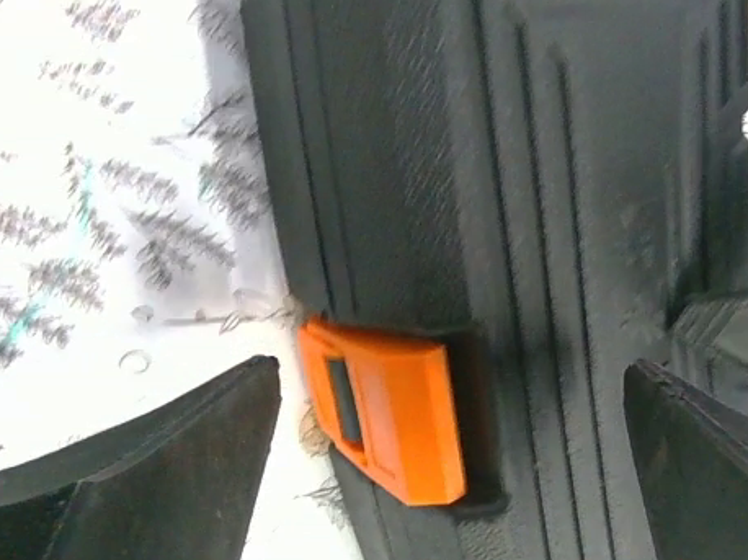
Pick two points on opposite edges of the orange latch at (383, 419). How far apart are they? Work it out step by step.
True span ≈ 3.9 cm
Endpoints: (370, 332), (396, 497)
Span in pixels = √((396 - 370)² + (497 - 332)²) = 167 px
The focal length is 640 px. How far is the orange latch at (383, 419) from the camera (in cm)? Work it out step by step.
Distance = focal length · true span / span in pixels = 640 · 3.9 / 167 = 14.9 cm
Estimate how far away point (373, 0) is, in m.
0.118
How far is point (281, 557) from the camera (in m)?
0.178
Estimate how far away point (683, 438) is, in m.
0.113
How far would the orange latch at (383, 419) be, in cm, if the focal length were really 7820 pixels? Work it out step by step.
Distance = focal length · true span / span in pixels = 7820 · 3.9 / 167 = 182.6 cm
